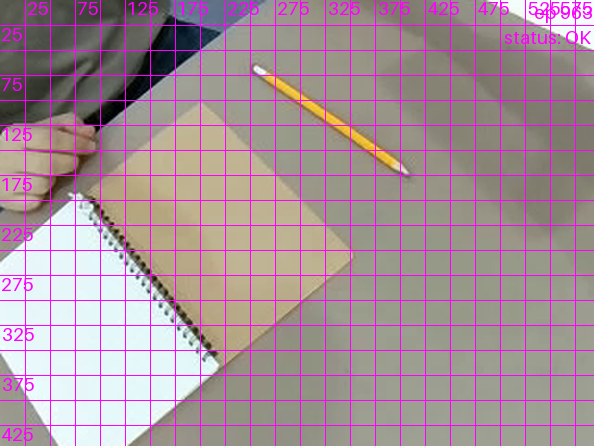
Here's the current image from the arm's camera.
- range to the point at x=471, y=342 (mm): 494
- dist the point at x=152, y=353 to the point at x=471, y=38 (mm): 402
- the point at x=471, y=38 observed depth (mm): 605
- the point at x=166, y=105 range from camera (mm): 618
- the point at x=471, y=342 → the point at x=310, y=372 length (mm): 124
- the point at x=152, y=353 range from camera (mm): 517
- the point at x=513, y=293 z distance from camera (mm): 504
